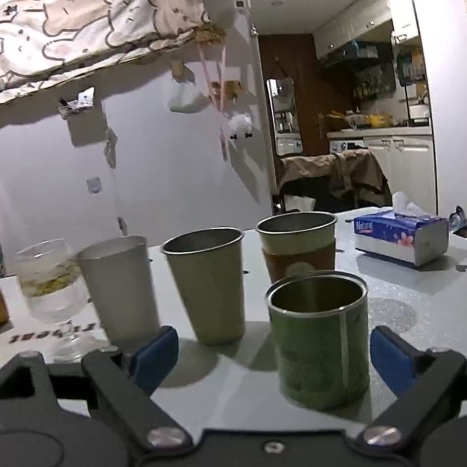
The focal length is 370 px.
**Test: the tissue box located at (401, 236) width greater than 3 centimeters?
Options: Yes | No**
Yes

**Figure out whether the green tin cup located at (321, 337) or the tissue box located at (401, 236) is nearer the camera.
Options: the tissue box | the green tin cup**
the green tin cup

